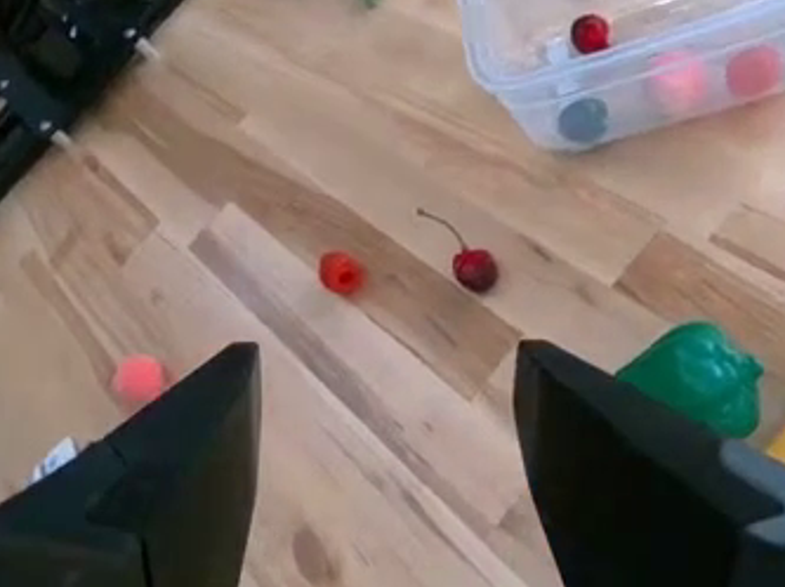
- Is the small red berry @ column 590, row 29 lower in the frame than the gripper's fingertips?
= no
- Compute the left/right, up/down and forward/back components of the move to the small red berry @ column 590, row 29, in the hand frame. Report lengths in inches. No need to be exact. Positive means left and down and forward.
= [-5, -1, 14]
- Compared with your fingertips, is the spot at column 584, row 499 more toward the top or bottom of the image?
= bottom
